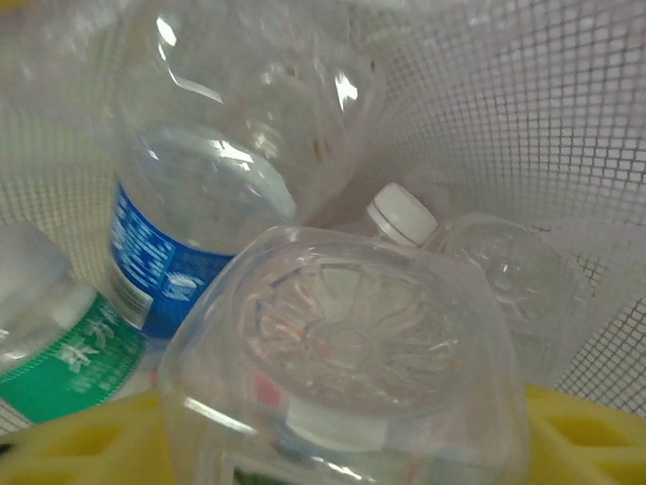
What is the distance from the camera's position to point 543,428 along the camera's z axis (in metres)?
0.07

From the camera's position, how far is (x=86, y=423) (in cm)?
7.1

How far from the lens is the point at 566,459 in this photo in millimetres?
57

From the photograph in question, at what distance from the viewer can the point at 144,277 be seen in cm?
13.9

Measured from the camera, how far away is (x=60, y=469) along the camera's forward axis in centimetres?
5.8

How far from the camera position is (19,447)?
0.06 metres

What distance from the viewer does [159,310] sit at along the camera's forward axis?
0.490 ft

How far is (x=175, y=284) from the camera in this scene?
138mm
